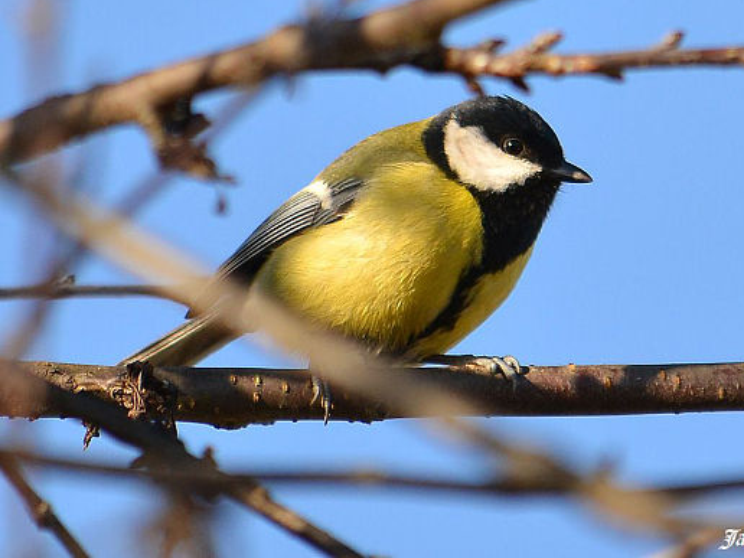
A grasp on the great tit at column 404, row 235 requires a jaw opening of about 5.2 cm.
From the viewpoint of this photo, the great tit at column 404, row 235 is 38.1 cm away.
